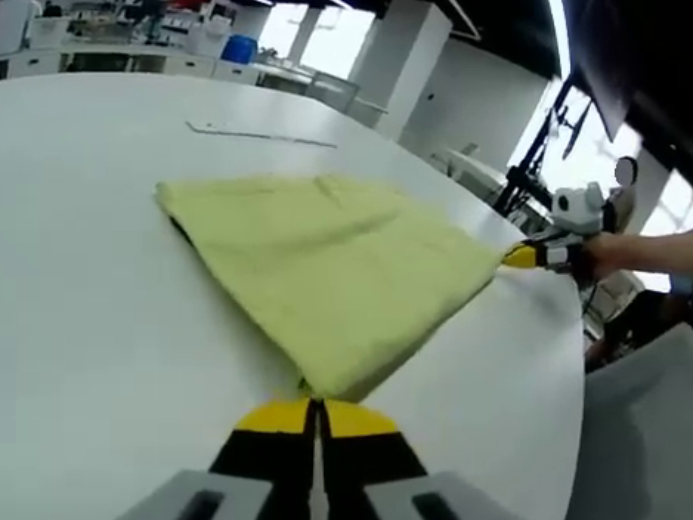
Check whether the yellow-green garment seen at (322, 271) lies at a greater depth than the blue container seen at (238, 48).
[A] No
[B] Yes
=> [A]
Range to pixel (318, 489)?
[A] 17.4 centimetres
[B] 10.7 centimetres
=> [B]
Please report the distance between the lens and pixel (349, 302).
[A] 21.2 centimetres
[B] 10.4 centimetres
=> [A]
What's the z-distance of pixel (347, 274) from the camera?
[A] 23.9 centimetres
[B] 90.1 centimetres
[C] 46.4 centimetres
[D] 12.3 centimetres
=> [A]
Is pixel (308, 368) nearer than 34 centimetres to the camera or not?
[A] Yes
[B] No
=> [A]
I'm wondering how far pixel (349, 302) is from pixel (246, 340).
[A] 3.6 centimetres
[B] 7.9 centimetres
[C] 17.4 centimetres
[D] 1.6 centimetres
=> [B]
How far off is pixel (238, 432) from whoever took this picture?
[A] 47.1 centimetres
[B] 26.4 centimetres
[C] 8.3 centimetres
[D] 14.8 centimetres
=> [C]
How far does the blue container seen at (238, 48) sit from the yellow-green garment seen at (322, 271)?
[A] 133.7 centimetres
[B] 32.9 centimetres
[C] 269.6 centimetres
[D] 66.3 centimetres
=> [C]
